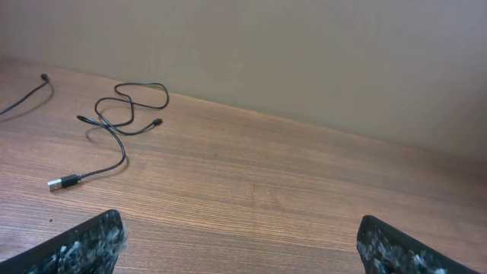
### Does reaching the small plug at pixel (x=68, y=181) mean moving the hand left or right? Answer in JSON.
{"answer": "left"}

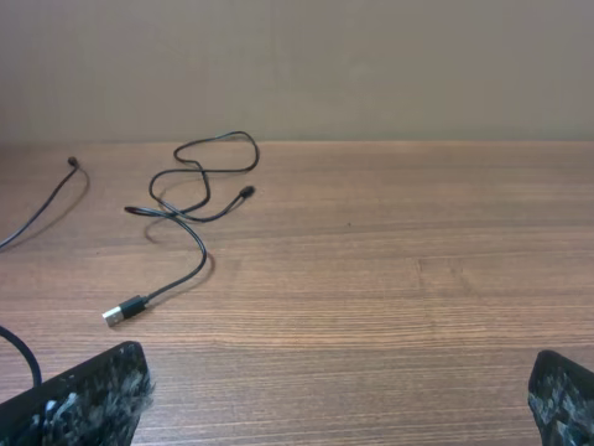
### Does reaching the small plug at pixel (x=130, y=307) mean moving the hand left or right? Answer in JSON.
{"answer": "left"}

